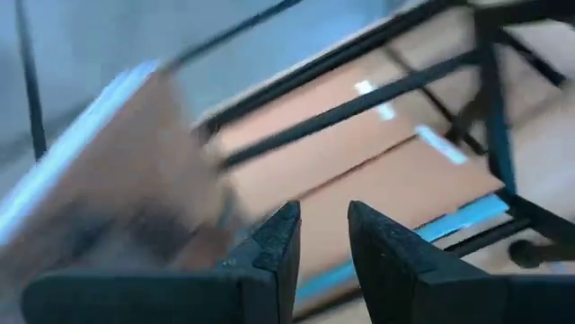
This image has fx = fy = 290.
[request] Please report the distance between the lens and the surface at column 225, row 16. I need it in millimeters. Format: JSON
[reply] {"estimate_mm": 1587}
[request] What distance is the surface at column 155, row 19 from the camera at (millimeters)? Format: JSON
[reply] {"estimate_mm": 1662}
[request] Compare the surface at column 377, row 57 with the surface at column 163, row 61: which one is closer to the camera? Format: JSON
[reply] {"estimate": "surface at column 377, row 57"}
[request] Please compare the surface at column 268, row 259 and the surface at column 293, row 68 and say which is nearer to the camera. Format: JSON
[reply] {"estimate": "surface at column 268, row 259"}
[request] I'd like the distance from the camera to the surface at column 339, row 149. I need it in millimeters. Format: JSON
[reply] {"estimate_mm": 385}
